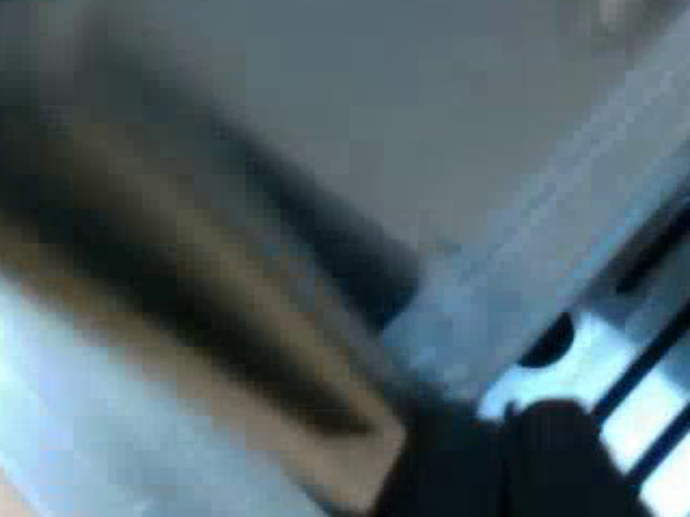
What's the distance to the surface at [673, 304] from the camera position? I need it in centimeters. about 30.1 cm
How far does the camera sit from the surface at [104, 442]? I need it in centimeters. about 33.4 cm
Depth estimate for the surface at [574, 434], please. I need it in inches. about 4.1 in
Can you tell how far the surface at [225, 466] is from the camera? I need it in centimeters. about 32.4 cm
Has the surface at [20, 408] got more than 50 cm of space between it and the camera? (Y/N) N
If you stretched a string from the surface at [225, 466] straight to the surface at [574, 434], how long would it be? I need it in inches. about 8.9 in
